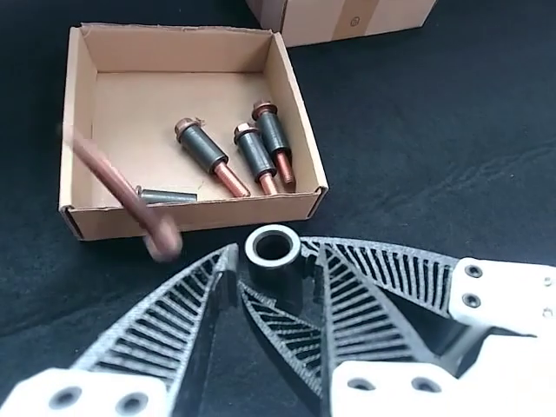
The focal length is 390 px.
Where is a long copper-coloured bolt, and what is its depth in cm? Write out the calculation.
Location: (265, 112)
Edge pixels: (266, 148), (287, 141)
Apparent span = √((287 - 266)² + (148 - 141)²) = 22 px
Physical span ≈ 1.5 cm
Depth = focal length × physical span / apparent span = 390 × 1.5 / 22 = 26.6 cm
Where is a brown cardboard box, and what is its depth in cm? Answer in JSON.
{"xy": [306, 22], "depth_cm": 32.1}
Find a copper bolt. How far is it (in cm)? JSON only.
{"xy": [228, 178], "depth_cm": 24.7}
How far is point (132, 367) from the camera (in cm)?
8.0
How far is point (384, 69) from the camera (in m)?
0.316
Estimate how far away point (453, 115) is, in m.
0.310
